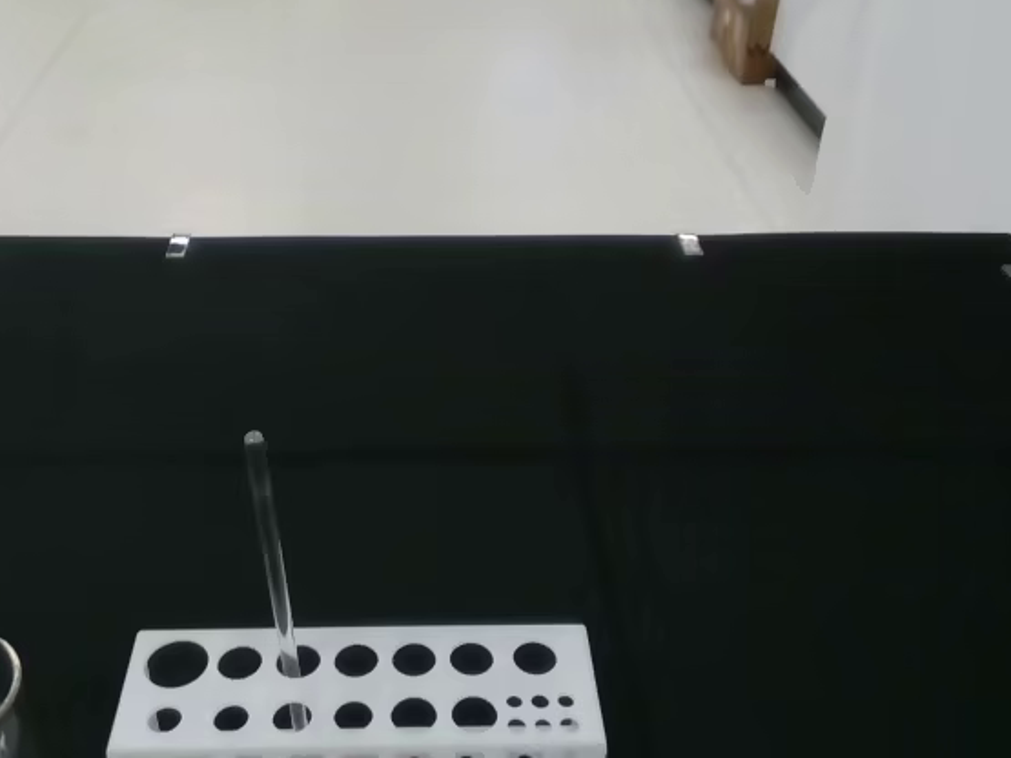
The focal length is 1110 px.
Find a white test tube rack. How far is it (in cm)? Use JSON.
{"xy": [354, 687], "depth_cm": 53.6}
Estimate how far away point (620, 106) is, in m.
3.19
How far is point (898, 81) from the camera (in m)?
1.42
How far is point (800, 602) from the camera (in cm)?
71.1
